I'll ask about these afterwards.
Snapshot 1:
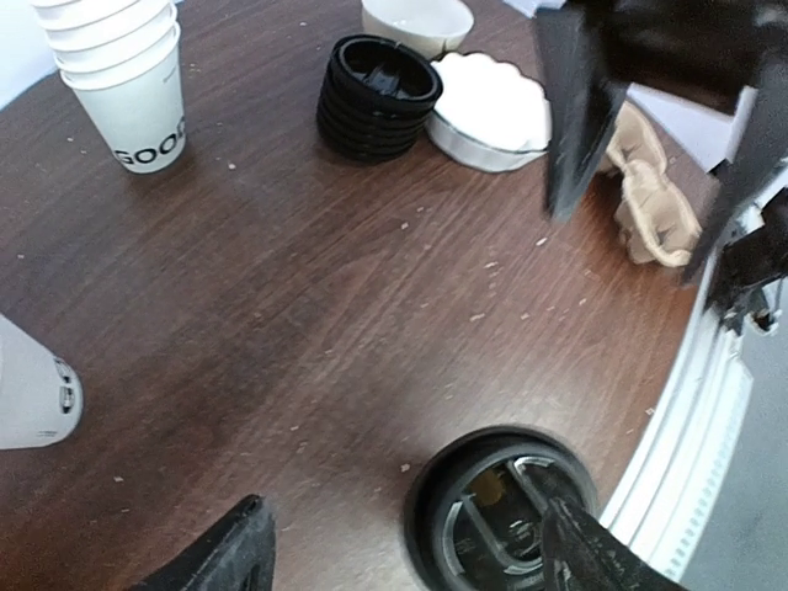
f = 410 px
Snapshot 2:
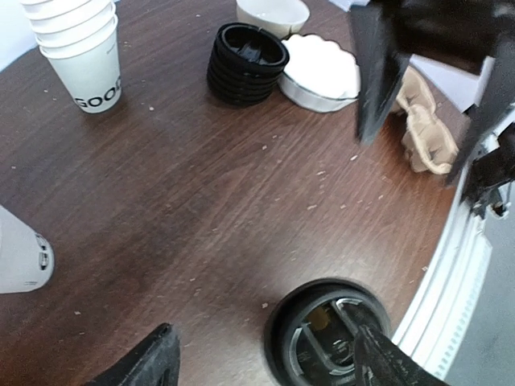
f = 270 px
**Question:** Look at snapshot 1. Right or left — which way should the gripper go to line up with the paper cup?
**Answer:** Left.

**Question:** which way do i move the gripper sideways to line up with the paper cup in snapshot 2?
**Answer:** Left.

